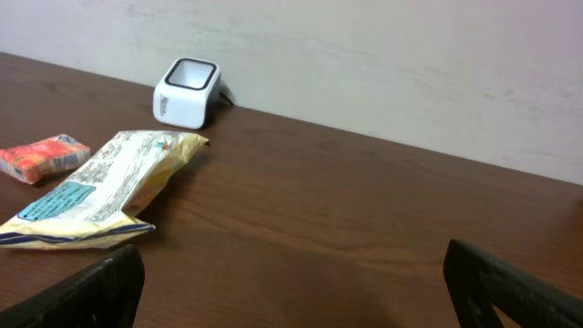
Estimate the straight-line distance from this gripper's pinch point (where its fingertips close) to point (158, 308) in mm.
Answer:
199

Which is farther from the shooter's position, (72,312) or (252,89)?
(252,89)

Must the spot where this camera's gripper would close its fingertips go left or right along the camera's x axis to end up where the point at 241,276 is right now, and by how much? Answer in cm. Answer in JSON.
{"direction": "left", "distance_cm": 4.4}

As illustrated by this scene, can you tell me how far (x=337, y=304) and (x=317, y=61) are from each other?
436 mm

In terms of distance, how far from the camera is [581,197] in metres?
0.556

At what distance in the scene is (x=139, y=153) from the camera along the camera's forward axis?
0.318 metres

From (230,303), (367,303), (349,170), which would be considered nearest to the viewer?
(230,303)

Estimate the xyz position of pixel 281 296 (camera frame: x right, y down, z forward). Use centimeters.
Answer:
(-0.6, 12.2, 26.9)

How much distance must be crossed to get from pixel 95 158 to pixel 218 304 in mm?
225

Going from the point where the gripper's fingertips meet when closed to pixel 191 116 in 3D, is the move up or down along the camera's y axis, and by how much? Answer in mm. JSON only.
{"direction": "up", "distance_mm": 112}

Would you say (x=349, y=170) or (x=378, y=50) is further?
(x=378, y=50)

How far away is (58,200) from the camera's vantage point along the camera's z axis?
26.6cm

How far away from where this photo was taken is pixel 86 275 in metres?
0.072

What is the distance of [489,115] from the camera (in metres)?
0.563

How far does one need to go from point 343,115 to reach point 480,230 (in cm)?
31.5

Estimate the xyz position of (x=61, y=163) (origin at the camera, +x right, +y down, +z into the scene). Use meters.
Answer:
(-0.256, 0.001, 0.330)

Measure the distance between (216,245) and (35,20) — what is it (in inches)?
25.96

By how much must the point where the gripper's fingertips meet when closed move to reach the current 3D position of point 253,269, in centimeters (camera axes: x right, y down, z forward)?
(-3.4, 6.9, 19.4)

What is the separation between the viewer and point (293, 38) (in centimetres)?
55.0

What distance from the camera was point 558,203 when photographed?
519 millimetres

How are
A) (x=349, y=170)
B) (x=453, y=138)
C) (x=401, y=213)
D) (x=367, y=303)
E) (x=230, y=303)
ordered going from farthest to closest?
(x=453, y=138) > (x=349, y=170) > (x=401, y=213) > (x=367, y=303) > (x=230, y=303)

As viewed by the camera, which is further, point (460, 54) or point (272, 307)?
point (460, 54)

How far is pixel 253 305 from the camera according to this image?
257 millimetres

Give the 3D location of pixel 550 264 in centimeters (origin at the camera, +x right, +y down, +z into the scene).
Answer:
(33.5, 13.0, 37.5)

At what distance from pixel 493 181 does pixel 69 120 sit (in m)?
0.735

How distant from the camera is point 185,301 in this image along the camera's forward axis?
0.818 ft
